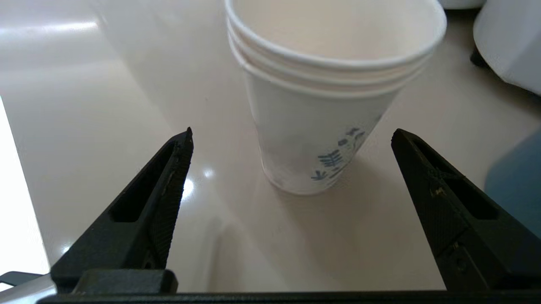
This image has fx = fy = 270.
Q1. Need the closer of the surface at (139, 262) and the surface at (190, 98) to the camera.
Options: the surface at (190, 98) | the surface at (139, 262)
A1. the surface at (139, 262)

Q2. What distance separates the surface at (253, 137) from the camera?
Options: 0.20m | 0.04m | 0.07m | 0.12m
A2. 0.20m

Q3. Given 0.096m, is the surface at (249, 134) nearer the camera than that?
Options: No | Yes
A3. No

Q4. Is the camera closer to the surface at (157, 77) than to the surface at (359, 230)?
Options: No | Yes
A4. No

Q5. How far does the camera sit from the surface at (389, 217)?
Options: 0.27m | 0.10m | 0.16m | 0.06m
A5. 0.16m

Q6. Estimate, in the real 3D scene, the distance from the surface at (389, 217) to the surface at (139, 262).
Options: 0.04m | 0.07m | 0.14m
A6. 0.14m

